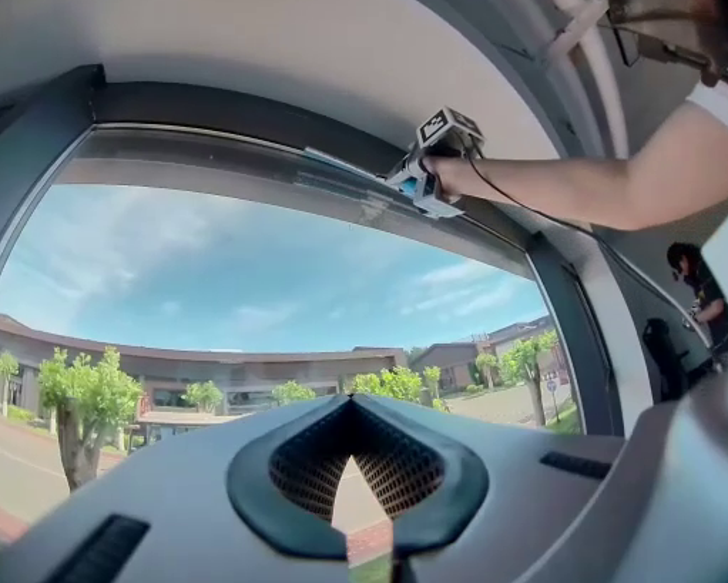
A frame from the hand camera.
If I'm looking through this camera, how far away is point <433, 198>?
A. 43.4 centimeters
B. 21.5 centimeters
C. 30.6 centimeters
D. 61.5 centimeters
C
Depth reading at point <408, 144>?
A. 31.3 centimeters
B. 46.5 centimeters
B
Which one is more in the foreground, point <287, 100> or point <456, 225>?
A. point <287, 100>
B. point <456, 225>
A
